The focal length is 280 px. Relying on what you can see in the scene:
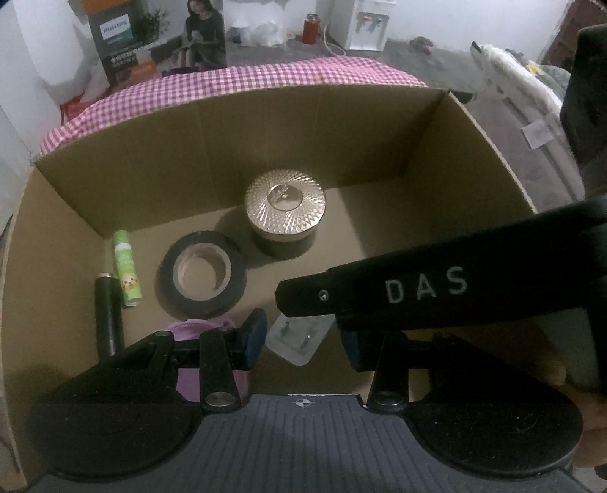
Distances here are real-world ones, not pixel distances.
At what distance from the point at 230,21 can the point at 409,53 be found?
107.7 centimetres

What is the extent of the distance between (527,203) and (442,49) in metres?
2.184

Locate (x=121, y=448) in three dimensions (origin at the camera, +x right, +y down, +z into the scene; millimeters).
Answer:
(-37, 40, 38)

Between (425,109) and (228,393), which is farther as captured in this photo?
(425,109)

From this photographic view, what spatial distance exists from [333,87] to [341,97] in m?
0.011

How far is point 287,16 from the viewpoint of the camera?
1.184 meters

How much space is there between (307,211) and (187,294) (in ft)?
0.339

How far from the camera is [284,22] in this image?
3.983ft

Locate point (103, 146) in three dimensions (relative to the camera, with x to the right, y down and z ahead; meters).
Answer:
(-0.128, -0.066, 0.139)

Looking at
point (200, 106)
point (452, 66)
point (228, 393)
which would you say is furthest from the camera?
point (452, 66)

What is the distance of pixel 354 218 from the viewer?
246mm

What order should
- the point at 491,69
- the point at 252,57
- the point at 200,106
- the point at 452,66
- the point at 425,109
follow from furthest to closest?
the point at 452,66 > the point at 252,57 > the point at 491,69 > the point at 425,109 > the point at 200,106

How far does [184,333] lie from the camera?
174 mm

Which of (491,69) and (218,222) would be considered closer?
(218,222)

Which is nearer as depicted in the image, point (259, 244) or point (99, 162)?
point (99, 162)

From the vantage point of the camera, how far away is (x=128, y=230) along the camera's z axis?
0.215 m

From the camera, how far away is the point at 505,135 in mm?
480

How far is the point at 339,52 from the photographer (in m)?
1.242

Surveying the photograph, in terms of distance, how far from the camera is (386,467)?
4.0 cm

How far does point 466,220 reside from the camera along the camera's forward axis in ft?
0.640

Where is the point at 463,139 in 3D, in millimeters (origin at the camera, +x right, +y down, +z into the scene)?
(116, -81, 174)

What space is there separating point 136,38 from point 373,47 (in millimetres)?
1257

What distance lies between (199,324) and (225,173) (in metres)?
0.110
